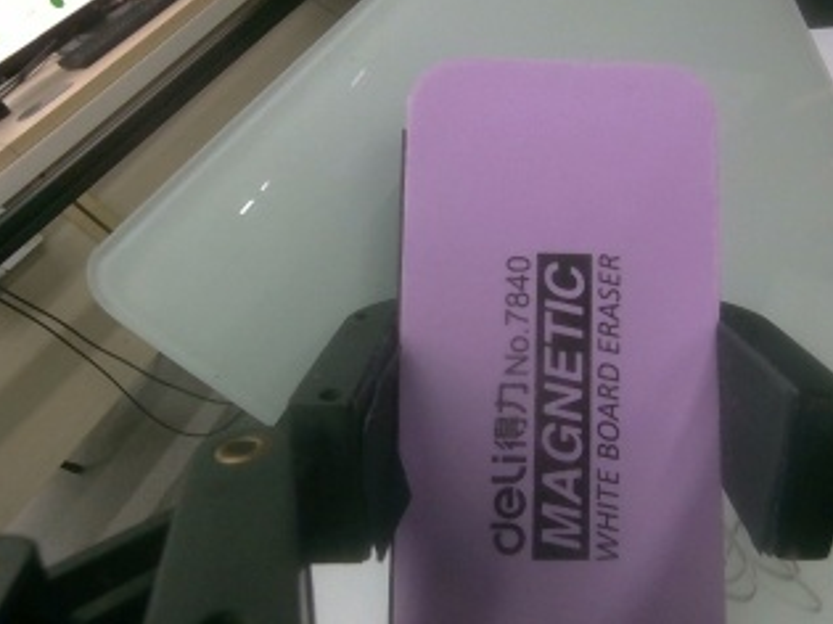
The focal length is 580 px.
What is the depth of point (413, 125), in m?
0.089
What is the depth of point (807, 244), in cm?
20.3
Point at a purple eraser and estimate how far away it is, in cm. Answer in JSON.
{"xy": [559, 530], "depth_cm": 8.5}
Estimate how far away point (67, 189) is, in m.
1.012
